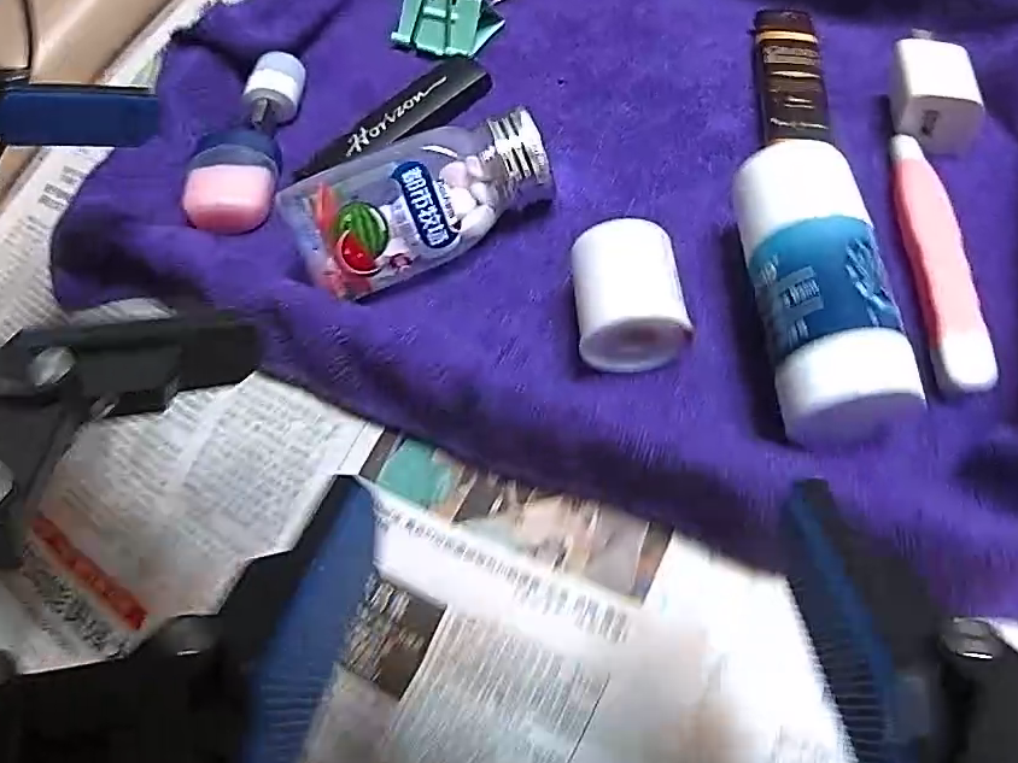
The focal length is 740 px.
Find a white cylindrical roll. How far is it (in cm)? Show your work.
Location: (633, 322)
Endpoints: (624, 218), (638, 372)
Size in pixels = √((638 - 624)² + (372 - 218)²) = 155 px
Physical size ≈ 4.2 cm
Depth = focal length · physical size / size in pixels = 740 · 4.2 / 155 = 20.1 cm
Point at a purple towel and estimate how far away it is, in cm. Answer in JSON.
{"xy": [626, 40], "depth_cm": 28.2}
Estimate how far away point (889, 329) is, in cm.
17.2
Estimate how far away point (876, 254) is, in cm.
18.6
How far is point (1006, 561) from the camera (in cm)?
14.4
